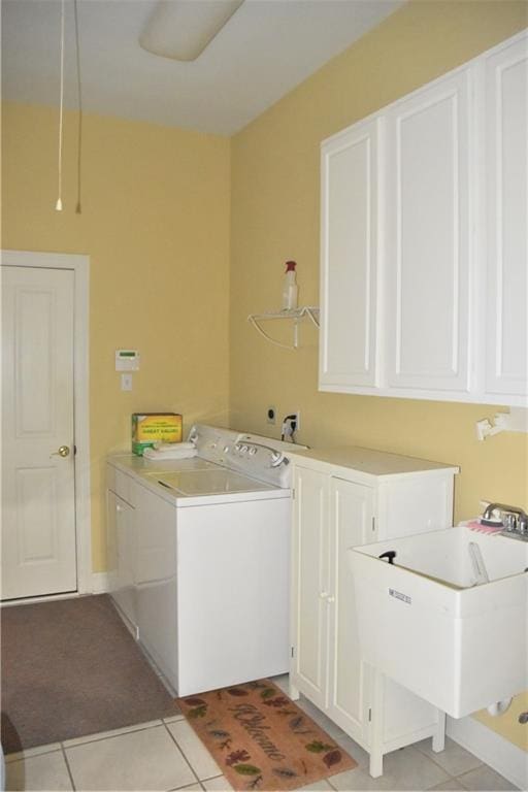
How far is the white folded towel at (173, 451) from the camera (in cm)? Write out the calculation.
Edge pixels: (143, 454), (197, 450)
Actual size: about 31.6 cm
Size in the image = sqrt((197 - 143)^2 + (454 - 450)^2) = 54 px
Focal length: about 640 px
Distance from the camera = focal length * actual size / size in the image = 640 * 31.6 / 54 = 374.5 cm
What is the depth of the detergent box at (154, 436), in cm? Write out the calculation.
Edge pixels: (131, 434), (182, 434)
Actual size: about 31.8 cm
Size in the image = 182 - 131 = 51 px
Distance from the camera = focal length * actual size / size in the image = 640 * 31.8 / 51 = 399.1 cm
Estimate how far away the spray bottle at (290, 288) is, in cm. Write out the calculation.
Edge pixels: (290, 260), (290, 310)
Actual size: about 26.6 cm
Size in the image = 310 - 260 = 50 px
Distance from the camera = focal length * actual size / size in the image = 640 * 26.6 / 50 = 340.5 cm
